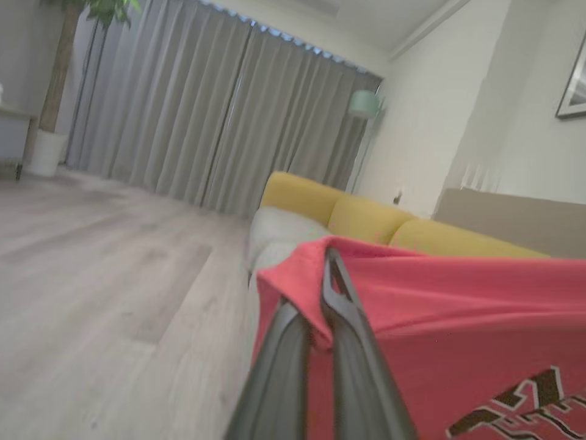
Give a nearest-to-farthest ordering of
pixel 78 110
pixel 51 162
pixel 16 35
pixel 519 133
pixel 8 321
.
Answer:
pixel 8 321 → pixel 519 133 → pixel 16 35 → pixel 51 162 → pixel 78 110

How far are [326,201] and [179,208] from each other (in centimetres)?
146.4

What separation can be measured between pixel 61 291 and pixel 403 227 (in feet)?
4.830

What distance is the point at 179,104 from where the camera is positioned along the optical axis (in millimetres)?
3326

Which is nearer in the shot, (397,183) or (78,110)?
(397,183)

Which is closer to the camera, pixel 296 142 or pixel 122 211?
pixel 122 211

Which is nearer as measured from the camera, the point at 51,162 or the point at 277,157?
the point at 51,162

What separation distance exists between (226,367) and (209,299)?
47.3cm

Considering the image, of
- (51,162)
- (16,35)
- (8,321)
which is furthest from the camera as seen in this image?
(51,162)

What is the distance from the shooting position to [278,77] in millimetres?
3393

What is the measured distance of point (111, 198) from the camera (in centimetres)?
260.1

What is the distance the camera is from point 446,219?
1627 millimetres

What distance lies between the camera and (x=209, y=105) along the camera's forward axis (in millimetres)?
3356

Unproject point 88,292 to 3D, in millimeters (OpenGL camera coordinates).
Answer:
(-780, -278, -1176)

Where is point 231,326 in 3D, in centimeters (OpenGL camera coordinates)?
(-25.2, -44.3, -124.3)

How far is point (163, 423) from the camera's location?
28.89 inches

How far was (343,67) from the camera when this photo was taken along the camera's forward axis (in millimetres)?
3456

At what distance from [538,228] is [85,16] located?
12.645 ft

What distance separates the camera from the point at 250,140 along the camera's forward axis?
3.465 meters

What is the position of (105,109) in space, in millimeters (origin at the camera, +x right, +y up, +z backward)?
(-1939, 1145, -3262)

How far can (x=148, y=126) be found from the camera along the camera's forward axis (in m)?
3.332

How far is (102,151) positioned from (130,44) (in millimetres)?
1133

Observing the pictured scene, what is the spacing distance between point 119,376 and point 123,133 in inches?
122.59
